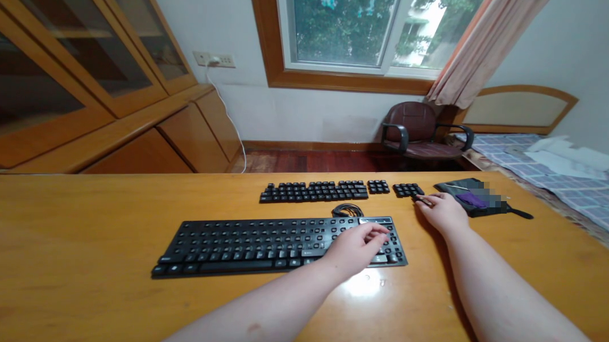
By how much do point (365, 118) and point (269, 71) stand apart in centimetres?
90.6

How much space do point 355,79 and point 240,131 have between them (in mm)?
1147

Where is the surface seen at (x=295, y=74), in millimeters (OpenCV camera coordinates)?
(-54, -934, 1410)

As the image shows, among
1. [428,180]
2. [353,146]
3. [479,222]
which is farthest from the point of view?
[353,146]

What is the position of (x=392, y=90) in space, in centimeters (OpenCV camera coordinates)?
(73.2, -89.0, 145.5)

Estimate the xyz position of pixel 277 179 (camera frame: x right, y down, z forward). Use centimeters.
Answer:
(-7.3, 3.4, 51.6)

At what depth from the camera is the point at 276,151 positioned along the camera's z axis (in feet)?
6.373

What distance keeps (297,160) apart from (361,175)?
1279 millimetres

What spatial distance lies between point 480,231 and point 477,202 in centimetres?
9.6

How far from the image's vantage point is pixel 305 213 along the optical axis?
0.405m

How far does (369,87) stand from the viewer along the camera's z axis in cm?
145.3

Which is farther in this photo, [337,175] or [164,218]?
[337,175]

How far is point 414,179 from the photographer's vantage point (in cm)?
51.7

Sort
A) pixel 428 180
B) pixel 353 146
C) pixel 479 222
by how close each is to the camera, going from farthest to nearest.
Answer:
pixel 353 146 → pixel 428 180 → pixel 479 222

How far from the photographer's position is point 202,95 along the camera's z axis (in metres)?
1.277

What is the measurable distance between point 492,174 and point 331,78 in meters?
1.386

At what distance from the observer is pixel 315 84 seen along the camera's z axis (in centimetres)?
147.5

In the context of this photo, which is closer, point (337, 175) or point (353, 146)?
point (337, 175)

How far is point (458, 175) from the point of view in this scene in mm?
533

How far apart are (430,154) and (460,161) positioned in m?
0.552

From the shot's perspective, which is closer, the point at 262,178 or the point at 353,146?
the point at 262,178

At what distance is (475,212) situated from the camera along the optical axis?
14.93 inches

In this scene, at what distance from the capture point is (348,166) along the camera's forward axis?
5.673 feet
